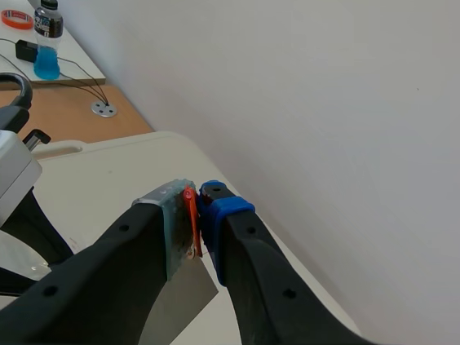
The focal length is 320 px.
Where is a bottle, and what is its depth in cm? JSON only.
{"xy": [48, 19], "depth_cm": 82.7}
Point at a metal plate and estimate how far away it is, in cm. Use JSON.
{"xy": [106, 111], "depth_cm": 96.8}
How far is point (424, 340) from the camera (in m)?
0.590
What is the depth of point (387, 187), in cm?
56.3
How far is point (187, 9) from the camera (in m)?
0.765
